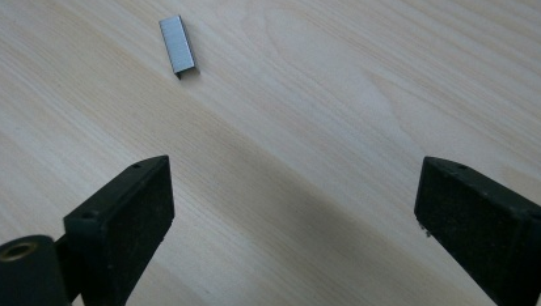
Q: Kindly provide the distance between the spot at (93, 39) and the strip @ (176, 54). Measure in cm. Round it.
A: 6
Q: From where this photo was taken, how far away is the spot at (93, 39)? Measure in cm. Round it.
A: 17
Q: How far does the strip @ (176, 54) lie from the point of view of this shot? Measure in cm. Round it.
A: 16
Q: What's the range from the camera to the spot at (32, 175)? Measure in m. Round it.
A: 0.16
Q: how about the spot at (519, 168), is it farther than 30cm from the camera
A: no
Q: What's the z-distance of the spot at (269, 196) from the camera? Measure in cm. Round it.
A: 15
